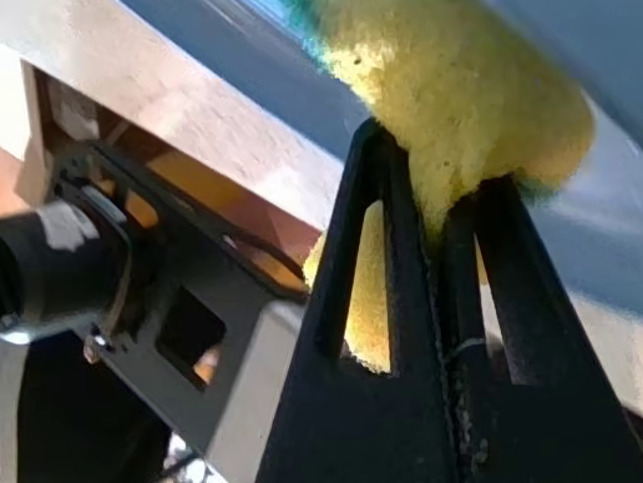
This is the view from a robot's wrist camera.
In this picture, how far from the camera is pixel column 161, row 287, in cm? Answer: 57.0 cm
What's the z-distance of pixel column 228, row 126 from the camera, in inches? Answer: 17.0 in
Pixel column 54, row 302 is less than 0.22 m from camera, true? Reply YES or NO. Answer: NO
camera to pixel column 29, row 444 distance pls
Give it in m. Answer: 1.039 m
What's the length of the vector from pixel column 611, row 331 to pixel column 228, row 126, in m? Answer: 0.222 m
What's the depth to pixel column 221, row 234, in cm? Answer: 53.1 cm
